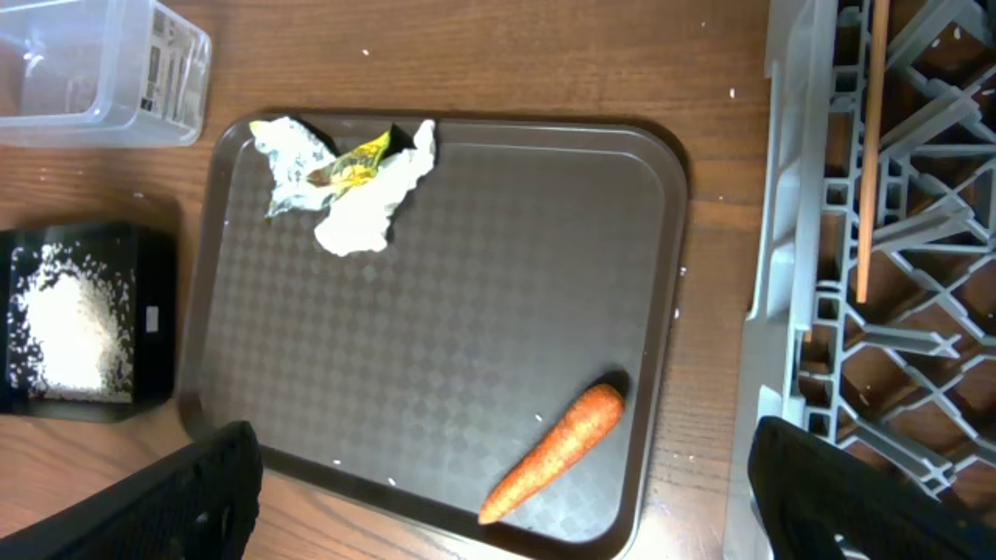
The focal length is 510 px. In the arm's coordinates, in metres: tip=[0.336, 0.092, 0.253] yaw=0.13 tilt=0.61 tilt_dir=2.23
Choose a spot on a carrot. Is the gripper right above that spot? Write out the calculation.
Carrot: at (589, 420)
Going straight down, the gripper lands at: (624, 363)
Gap right in the picture ≈ -0.020 m
Gap up in the picture ≈ -0.035 m
Picture right, in the arm's axes = (cos(yaw), sin(yaw)) = (cos(0.13), sin(0.13)) = (0.992, 0.130)
Picture up, in the arm's axes = (-sin(yaw), cos(yaw)) = (-0.130, 0.992)
Move = gap right × picture right + gap up × picture up = -0.020 × (0.992, 0.130) + (-0.035) × (-0.130, 0.992) = (-0.015, -0.037) m
Target = tip + move = (0.336, 0.092) + (-0.015, -0.037) = (0.321, 0.055) m
Distance to move = √((-0.015)² + (-0.037)²) = 0.040 m
Lined up (within 0.02 m)? 0.040 ≥ 0.02, so no
